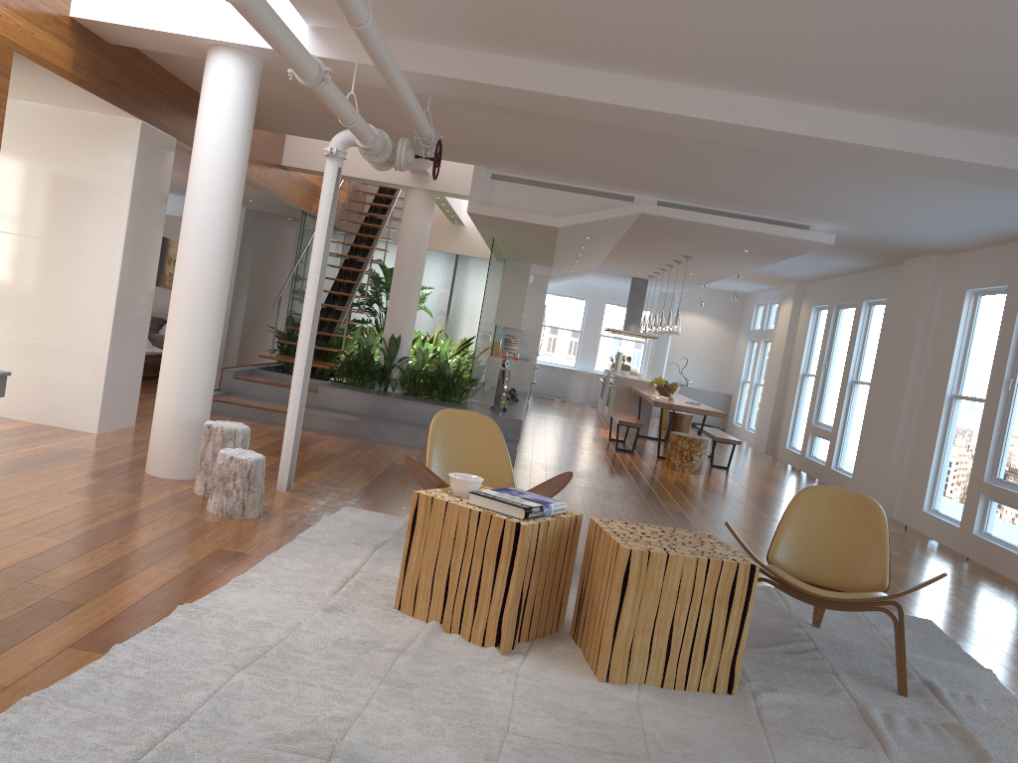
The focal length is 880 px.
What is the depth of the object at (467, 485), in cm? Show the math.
Opposite edges: (450, 481), (483, 481)
Actual size ≈ 14.2 cm
Apparent size = 483 - 450 = 33 px
Depth = focal length × actual size / apparent size = 880 × 14.2 / 33 = 378.7 cm
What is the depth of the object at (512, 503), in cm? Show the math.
Opposite edges: (470, 491), (559, 514)
Actual size ≈ 37.9 cm
Apparent size = √((559 - 470)² + (514 - 491)²) = 92 px
Depth = focal length × actual size / apparent size = 880 × 37.9 / 92 = 362.5 cm
